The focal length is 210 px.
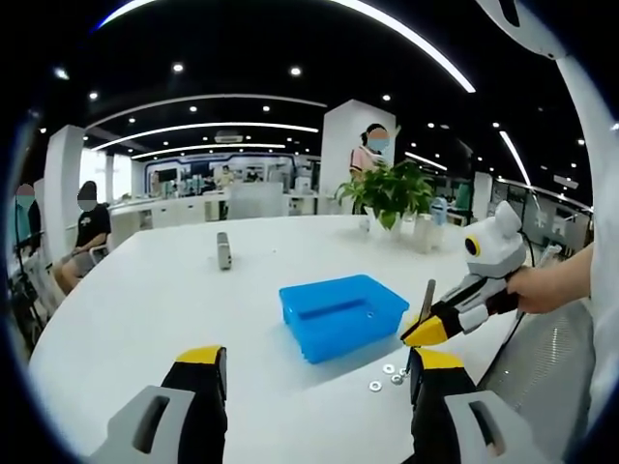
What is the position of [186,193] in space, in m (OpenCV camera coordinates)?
(-3.355, -1.437, 4.144)

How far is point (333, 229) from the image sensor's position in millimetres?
928

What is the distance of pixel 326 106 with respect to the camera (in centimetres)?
313.2

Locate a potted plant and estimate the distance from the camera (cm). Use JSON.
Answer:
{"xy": [392, 193], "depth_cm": 64.8}

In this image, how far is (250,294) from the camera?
0.375 metres

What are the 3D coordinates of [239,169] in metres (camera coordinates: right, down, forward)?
(-2.052, -2.060, 4.565)

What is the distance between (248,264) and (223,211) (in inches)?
127.20

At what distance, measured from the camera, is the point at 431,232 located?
65.4 cm

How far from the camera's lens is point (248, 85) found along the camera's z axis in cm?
232.0

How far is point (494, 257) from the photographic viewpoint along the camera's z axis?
0.517ft

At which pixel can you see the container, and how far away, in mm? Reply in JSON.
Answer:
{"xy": [338, 309], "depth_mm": 344}

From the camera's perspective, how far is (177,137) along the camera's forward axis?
368.3 centimetres

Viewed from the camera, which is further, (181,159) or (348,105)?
(181,159)

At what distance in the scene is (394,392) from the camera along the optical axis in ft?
0.609

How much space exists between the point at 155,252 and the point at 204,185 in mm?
4731

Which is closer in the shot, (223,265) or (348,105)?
(223,265)

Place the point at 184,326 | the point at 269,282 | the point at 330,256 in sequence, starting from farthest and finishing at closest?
the point at 330,256 → the point at 269,282 → the point at 184,326

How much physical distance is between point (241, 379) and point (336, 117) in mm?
3749

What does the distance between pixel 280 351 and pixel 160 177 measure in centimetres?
529.8
